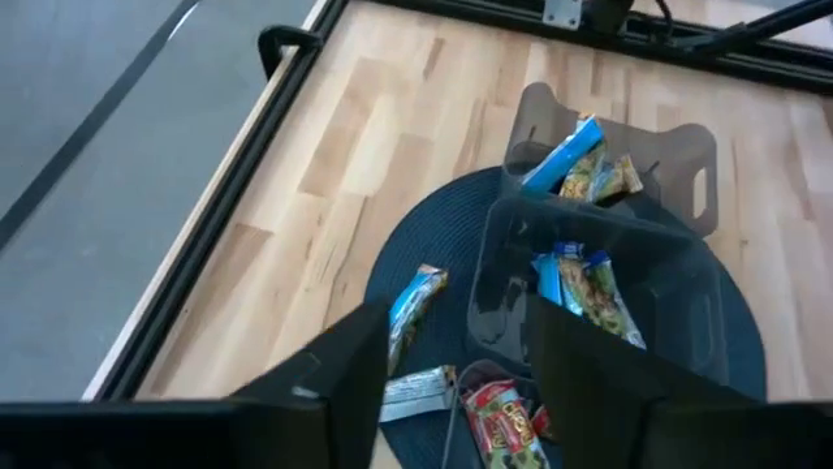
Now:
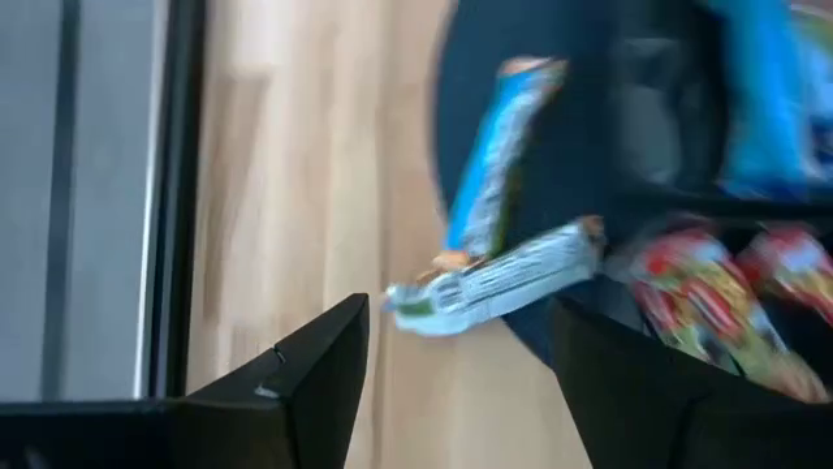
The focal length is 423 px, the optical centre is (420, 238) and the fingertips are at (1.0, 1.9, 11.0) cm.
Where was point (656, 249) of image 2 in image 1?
[483, 391]
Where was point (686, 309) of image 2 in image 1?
[495, 432]
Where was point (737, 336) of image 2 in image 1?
[521, 454]
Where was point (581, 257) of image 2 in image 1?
[439, 390]
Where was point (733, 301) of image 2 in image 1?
[520, 430]
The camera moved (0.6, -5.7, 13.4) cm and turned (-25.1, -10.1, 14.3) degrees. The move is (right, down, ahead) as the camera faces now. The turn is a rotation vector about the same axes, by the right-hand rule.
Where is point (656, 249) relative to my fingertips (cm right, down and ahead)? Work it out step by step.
Same point in image 1: (483, 391)
Lens distortion: small
With the camera's turn undone = (483, 391) rotated by (25.1, 10.1, -14.3) degrees = (571, 174)
Parallax in x = 571 − 656 = -85 px
Pixels from centre = 571 − 420 = 151 px
Depth = (focal length × move right − pixels from centre × move ahead) / parallax = (423 × 0.6 − 151 × 13.4) / (-85) = (253.8 − 2023.4) / (-85) = -1769.6 / (-85) = 20.8 cm
Right of the camera = (x − centre x) × depth / focal length = (656 − 420) × 20.8 / 423 = 11.6 cm
Down from the camera = (y − centre y) × depth / focal length = (249 − 238) × 20.8 / 423 = 0.5 cm
Offset = (right, down, depth) − fingertips = (11.6, 0.5, 20.8) − (1.0, 1.9, 11.0) = (10.6, -1.4, 9.8) cm
Would closing now pinch that exact spot? no
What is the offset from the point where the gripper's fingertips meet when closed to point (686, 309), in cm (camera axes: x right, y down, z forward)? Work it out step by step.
Same point in image 1: (495, 432)
Lens distortion: small
With the camera's turn undone = (495, 432) rotated by (25.1, 10.1, -14.3) degrees = (588, 208)
Parallax in y = 208 − 309 = -101 px
Pixels from centre = 208 − 238 = -30 px
Depth = (focal length × move down − pixels from centre × move ahead) / parallax = (423 × (-5.7) − (-30) × 13.4) / (-101) = (-2411.1 − (-402)) / (-101) = -2009.1 / (-101) = 19.9 cm
Right of the camera ≈ 12.7 cm
Down from the camera ≈ 3.4 cm
Offset = (right, down, depth) − fingertips = (12.7, 3.4, 19.9) − (1.0, 1.9, 11.0) = (11.7, 1.5, 8.9) cm
Would closing now pinch that exact spot? no
